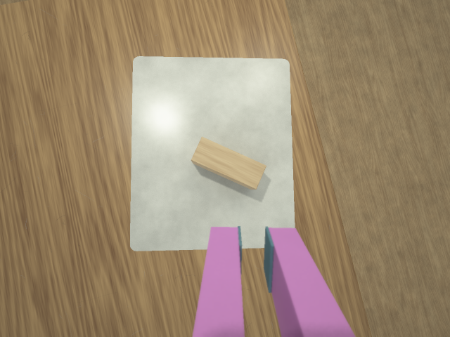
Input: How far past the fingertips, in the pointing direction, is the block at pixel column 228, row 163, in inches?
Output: 10.0 in forward.
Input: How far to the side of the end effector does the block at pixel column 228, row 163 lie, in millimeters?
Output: Should be 12 mm left.
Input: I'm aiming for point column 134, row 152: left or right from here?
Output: Left for point column 134, row 152.
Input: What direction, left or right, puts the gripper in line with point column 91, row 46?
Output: Pretty sure it's left.
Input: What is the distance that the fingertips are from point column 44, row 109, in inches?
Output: approx 16.9 in
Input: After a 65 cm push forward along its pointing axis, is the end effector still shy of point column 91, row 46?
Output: No.
